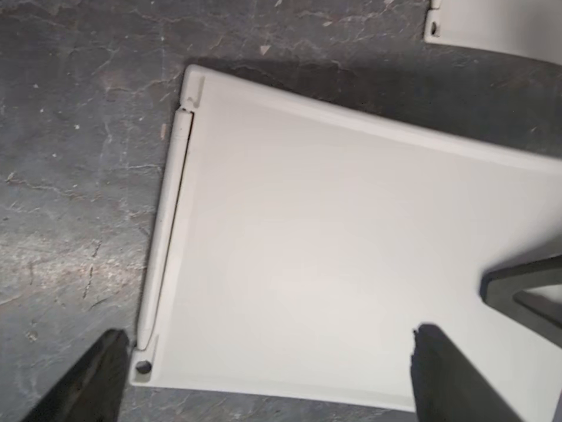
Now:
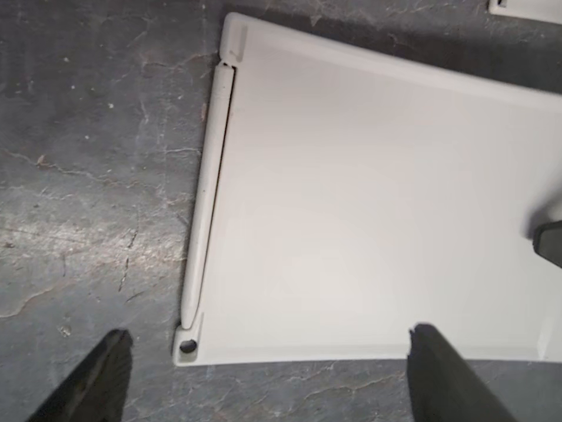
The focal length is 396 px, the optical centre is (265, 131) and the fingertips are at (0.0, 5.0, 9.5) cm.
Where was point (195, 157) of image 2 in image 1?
[156, 174]
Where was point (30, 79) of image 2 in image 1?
[2, 103]
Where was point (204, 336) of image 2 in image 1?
[158, 357]
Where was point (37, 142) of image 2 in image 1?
[8, 160]
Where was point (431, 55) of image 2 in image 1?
[373, 80]
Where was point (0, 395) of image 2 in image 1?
out of view
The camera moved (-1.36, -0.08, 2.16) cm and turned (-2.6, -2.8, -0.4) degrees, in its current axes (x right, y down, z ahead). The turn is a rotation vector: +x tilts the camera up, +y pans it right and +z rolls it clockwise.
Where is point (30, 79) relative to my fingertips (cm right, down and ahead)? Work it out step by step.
Same point in image 1: (2, 103)
Lens distortion: small
Without the rotation = (2, 103) rotated by (2.6, 2.8, 0.4) degrees = (28, 84)
Shift in y = 84 - 79 = 5 px, too small to triangulate
Estimated depth ~ 14.7 cm
Right of the camera = (x - centre x) * depth / focal length = (30 - 265) * 14.7 / 396 = -8.7 cm
Down from the camera = (y - centre y) * depth / focal length = (79 - 131) * 14.7 / 396 = -1.9 cm
From the fingertips = (right, down, depth) - fingertips = (-8.7, -1.9, 14.7) - (0.0, 5.0, 9.5) = (-8.7, -6.9, 5.2) cm
If I closed now, would that point be between the fingertips? no
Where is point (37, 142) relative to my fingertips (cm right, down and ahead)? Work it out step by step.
Same point in image 1: (8, 160)
Lens distortion: small
Without the rotation = (8, 160) rotated by (2.6, 2.8, 0.4) degrees = (35, 140)
Shift in x = 35 - 37 = -2 px, too small to triangulate
Estimated depth ~ 15.2 cm
Right of the camera = (x - centre x) * depth / focal length = (37 - 265) * 15.2 / 396 = -8.8 cm
Down from the camera = (y - centre y) * depth / focal length = (142 - 131) * 15.2 / 396 = 0.4 cm
From the fingertips = (right, down, depth) - fingertips = (-8.8, 0.4, 15.2) - (0.0, 5.0, 9.5) = (-8.8, -4.6, 5.7) cm
If I closed now, would that point be between the fingertips? no
